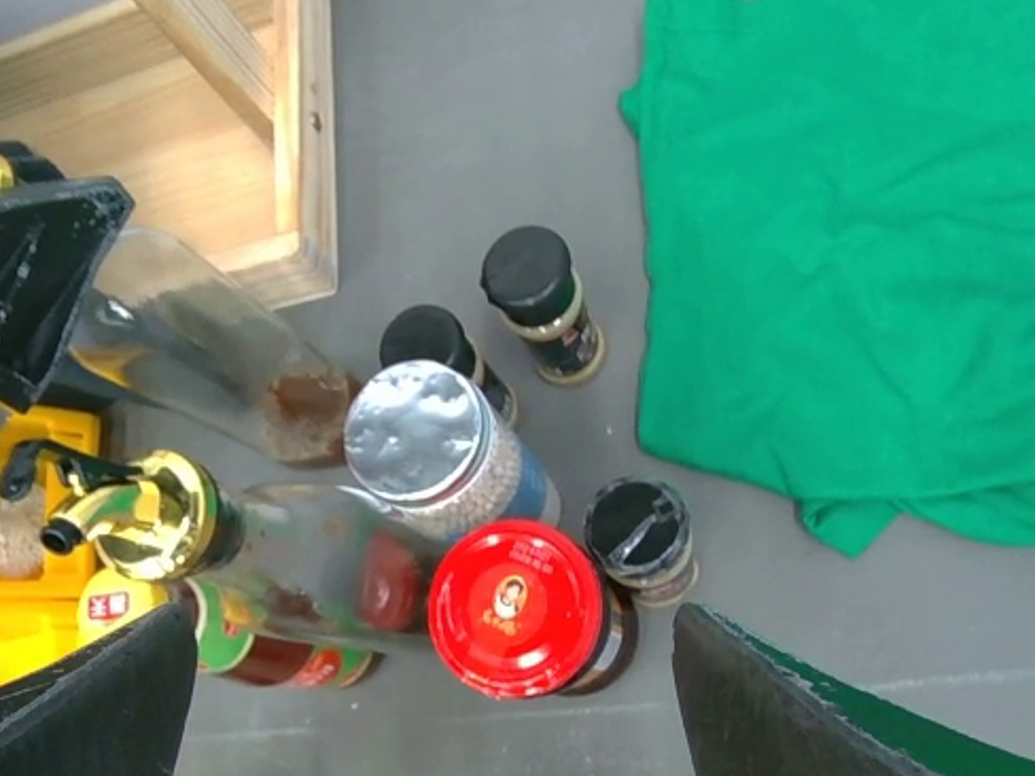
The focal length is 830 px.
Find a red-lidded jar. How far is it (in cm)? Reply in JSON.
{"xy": [531, 622], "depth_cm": 30.2}
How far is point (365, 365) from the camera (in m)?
0.506
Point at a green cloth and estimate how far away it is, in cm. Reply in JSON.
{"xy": [889, 172], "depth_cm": 41.4}
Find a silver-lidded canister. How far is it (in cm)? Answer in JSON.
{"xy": [433, 452], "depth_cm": 31.4}
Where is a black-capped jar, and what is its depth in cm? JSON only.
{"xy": [531, 283], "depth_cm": 36.5}
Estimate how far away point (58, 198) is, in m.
0.266
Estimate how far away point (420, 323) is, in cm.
37.9
